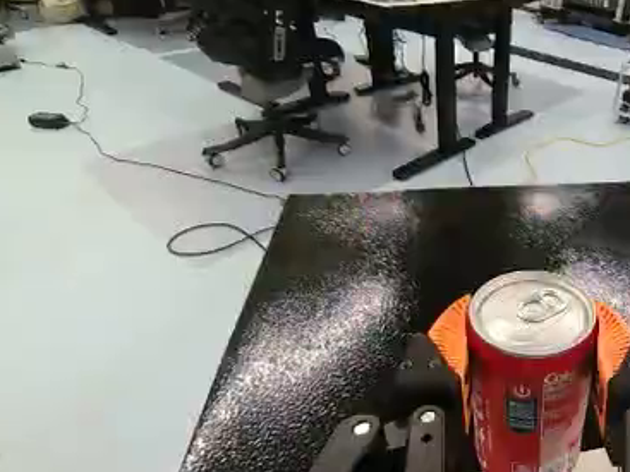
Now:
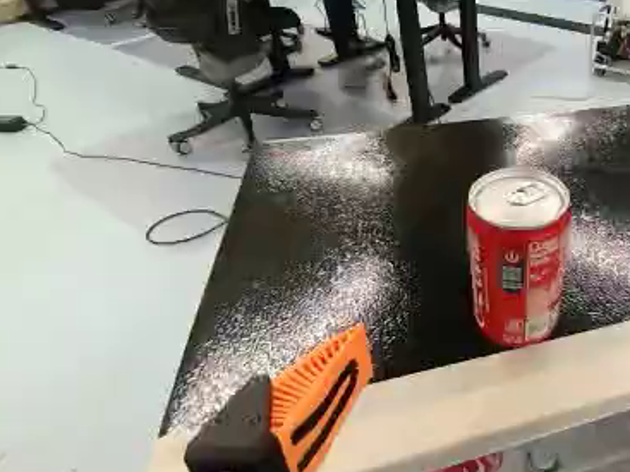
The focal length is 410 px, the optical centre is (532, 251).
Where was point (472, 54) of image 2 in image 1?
[502, 94]
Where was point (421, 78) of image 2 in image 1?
[450, 114]
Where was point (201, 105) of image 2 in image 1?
[238, 121]
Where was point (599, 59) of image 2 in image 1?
[625, 107]
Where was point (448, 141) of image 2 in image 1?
[477, 207]
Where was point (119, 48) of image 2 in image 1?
[166, 59]
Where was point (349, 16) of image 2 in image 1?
[388, 48]
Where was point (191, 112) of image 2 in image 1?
[227, 126]
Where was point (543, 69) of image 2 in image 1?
[568, 112]
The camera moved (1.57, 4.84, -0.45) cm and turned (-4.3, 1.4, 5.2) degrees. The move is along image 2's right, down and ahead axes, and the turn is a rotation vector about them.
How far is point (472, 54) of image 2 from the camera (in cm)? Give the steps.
In image 1: (502, 94)
Lens distortion: small
With the camera's turn undone = (502, 94) rotated by (4.3, -1.4, -5.2) degrees = (475, 61)
Disparity in y = 61 - 54 = 7 px, too small to triangulate
Estimated depth ≈ 240.5 cm
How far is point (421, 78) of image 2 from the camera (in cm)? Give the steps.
In image 1: (450, 114)
Lens distortion: small
With the camera's turn undone = (450, 114) rotated by (4.3, -1.4, -5.2) degrees = (423, 87)
Disparity in y = 87 - 78 = 9 px, too small to triangulate
Estimated depth ≈ 206.4 cm
